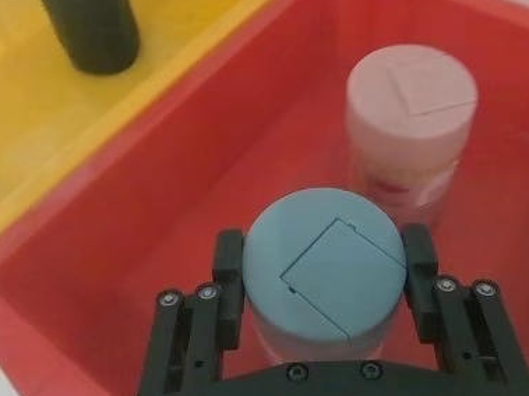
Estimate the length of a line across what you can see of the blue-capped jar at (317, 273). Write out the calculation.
Real span ≈ 4.5 cm
Endpoints: (243, 273), (405, 273)
Span in the image = 405 − 243 = 162 px
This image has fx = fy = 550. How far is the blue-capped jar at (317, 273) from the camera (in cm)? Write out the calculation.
Depth = focal length × real span ÷ span in the image = 550 × 4.5 ÷ 162 = 15.3 cm
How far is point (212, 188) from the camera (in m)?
0.307
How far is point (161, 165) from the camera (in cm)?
26.4
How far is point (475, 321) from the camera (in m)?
0.137
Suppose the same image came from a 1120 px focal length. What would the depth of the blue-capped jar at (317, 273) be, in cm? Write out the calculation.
Depth = focal length × real span ÷ span in the image = 1120 × 4.5 ÷ 162 = 31.1 cm
